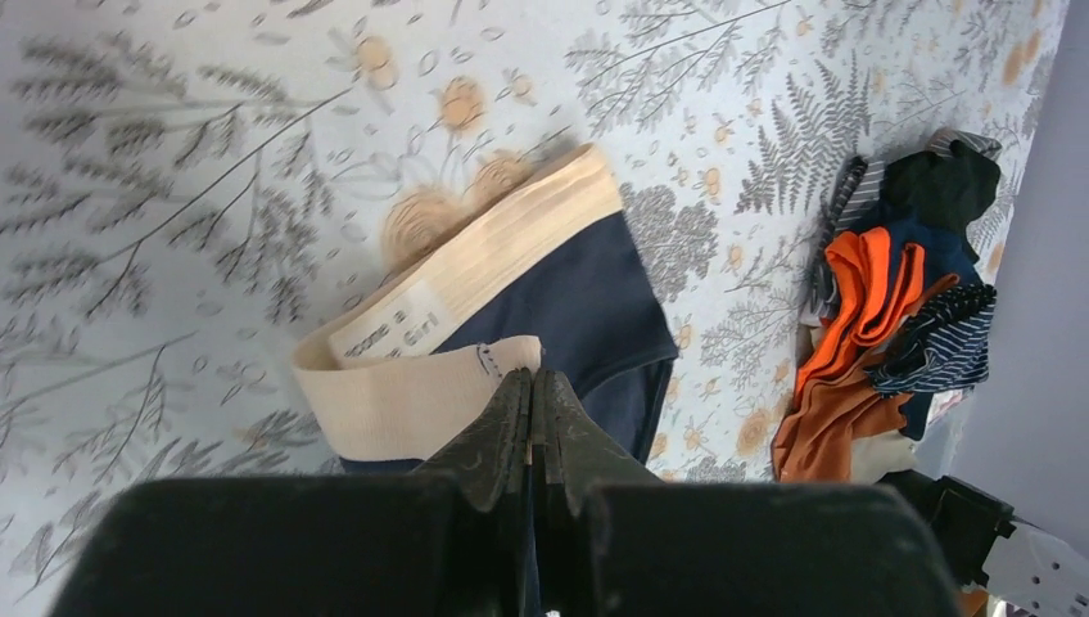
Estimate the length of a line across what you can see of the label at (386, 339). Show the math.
Real size ~ 4.8 cm
Edges: (344, 365), (444, 304)
Size in pixels = sqrt((444 - 344)**2 + (365 - 304)**2) = 117 px
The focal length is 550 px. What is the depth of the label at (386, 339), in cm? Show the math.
Depth = focal length * real size / size in pixels = 550 * 4.8 / 117 = 22.6 cm
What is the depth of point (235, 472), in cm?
21.4
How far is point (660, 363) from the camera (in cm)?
31.8
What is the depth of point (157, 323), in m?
0.18
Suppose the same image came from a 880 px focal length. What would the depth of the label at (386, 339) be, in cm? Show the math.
Depth = focal length * real size / size in pixels = 880 * 4.8 / 117 = 36.1 cm
